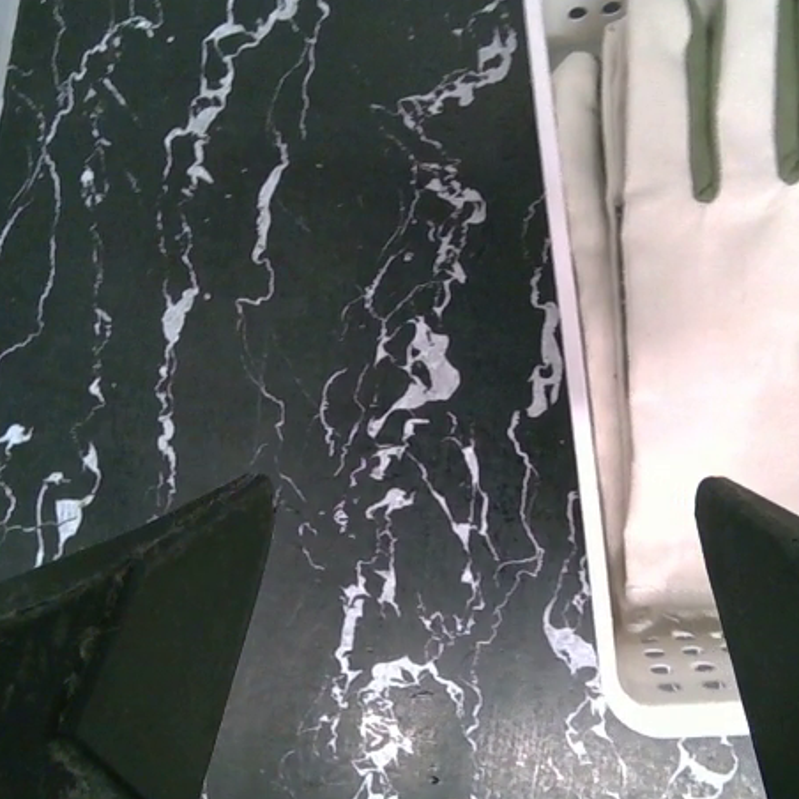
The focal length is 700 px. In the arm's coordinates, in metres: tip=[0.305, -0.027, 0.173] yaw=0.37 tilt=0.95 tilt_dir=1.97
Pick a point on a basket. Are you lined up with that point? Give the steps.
Basket: at (669, 702)
Going straight down, the gripper lands at: (502, 473)
Error right in the picture ≈ 0.057 m
Error up in the picture ≈ -0.071 m
Picture right, in the arm's axes = (cos(yaw), sin(yaw)) = (cos(0.37), sin(0.37)) = (0.932, 0.362)
Picture up, in the arm's axes = (-sin(yaw), cos(yaw)) = (-0.362, 0.932)
Move = error right × picture right + error up × picture up = 0.057 × (0.932, 0.362) + (-0.071) × (-0.362, 0.932) = (0.079, -0.046) m
New position = tip + move = (0.305, -0.027) + (0.079, -0.046) = (0.384, -0.073) m
Length of the move = √(0.079² + (-0.046)²) = 0.091 m
Lined up (within 0.02 m)? 0.091 ≥ 0.02, so no
